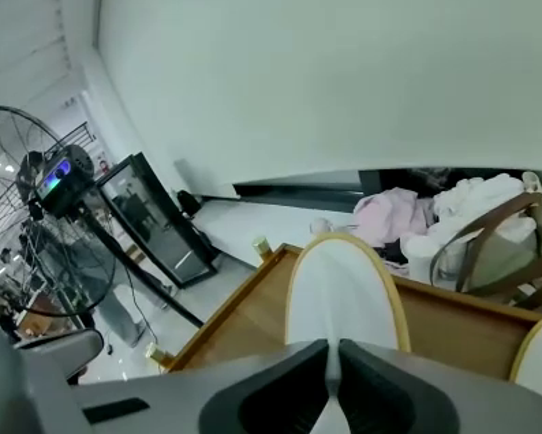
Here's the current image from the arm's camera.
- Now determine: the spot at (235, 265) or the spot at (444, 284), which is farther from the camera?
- The spot at (235, 265)
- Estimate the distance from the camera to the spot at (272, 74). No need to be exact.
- About 59 cm
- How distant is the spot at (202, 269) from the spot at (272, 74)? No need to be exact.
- About 147 cm
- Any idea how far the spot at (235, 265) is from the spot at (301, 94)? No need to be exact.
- About 133 cm
